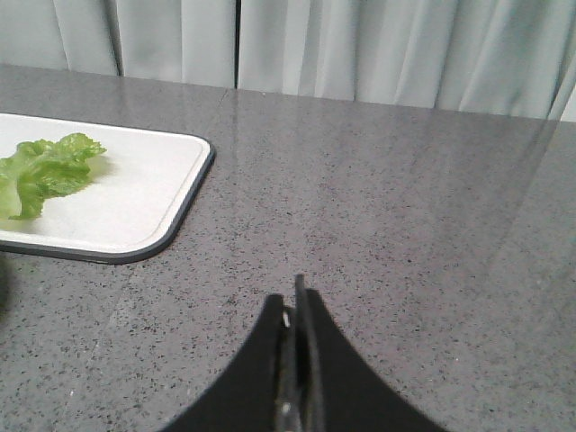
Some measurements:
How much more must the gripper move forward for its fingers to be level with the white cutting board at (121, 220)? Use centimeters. 28.1
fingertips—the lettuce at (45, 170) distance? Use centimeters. 40.8
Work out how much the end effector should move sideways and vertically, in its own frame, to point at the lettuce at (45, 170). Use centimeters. left 24.1; down 5.1
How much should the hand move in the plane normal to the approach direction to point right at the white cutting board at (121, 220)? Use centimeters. left 15.7; down 8.6
